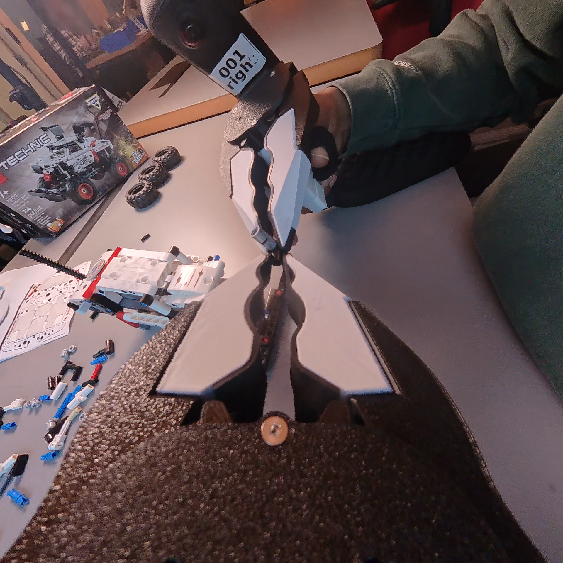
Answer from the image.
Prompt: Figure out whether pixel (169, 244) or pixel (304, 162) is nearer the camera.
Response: Pixel (304, 162)

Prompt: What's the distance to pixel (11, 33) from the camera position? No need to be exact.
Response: Approx. 117 in

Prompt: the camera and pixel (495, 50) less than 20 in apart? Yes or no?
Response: Yes

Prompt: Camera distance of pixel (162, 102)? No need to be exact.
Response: Approx. 26 in

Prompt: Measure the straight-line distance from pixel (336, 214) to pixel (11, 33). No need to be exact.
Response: Approx. 211 in

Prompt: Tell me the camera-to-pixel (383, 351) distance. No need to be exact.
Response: Approx. 3 in

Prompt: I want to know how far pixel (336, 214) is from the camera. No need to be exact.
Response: Approx. 11 in

